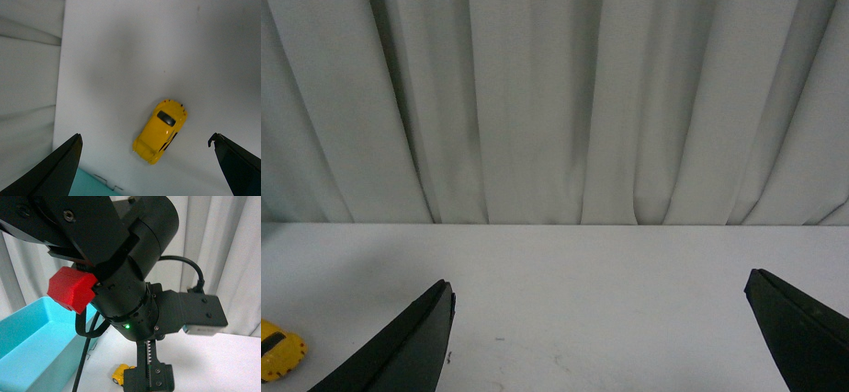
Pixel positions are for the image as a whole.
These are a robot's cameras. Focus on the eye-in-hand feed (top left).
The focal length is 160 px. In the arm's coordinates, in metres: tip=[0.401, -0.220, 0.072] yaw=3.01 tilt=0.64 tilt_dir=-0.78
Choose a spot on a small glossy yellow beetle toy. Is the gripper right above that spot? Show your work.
Small glossy yellow beetle toy: pixel (160, 131)
Spot straight below the gripper: (190, 102)
Gap right in the picture: about -0.029 m
Gap up in the picture: about -0.036 m
Picture right, in the arm's axes = (cos(yaw), sin(yaw)) = (cos(3.01), sin(3.01)) = (-0.991, 0.131)
Picture up, in the arm's axes = (-sin(yaw), cos(yaw)) = (-0.131, -0.991)
Move = gap right * picture right + gap up * picture up = -0.029 * (-0.991, 0.131) + (-0.036) * (-0.131, -0.991) = (0.033, 0.032) m
Target = tip + move = (0.401, -0.220) + (0.033, 0.032) = (0.434, -0.188) m
Length of the move = sqrt(0.033^2 + 0.032^2) = 0.046 m
Lined up (within 0.02 m)? 0.046 >= 0.02, so no
